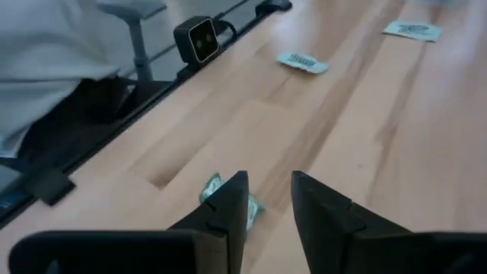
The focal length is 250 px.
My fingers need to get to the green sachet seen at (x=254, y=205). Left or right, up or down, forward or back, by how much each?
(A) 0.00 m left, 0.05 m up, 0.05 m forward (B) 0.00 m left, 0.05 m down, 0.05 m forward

(B) 0.00 m left, 0.05 m down, 0.05 m forward

